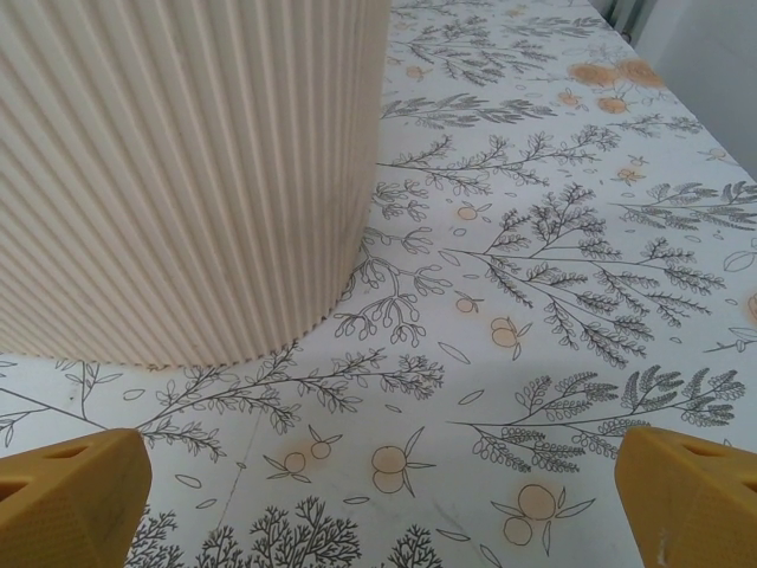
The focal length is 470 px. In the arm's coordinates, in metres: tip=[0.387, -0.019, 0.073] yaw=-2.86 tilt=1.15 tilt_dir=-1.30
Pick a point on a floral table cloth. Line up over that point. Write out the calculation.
Floral table cloth: pixel (550, 292)
Spot straight below the gripper: (378, 524)
Gap right in the image ~ 0.073 m
Gap up in the image ~ 0.089 m
Image right, in the arm's axes = (cos(yaw), sin(yaw)) = (cos(-2.86), sin(-2.86)) = (-0.961, -0.278)
Image up, in the arm's axes = (-sin(yaw), cos(yaw)) = (0.278, -0.961)
Move = gap right * image right + gap up * image up = 0.073 * (-0.961, -0.278) + 0.089 * (0.278, -0.961) = (-0.045, -0.106) m
Goal = tip + move = (0.387, -0.019) + (-0.045, -0.106) = (0.342, -0.125) m
Distance to move = sqrt((-0.045)**2 + (-0.106)**2) = 0.115 m
Lined up before the move (within 0.02 m)? 0.115 >= 0.02, so no
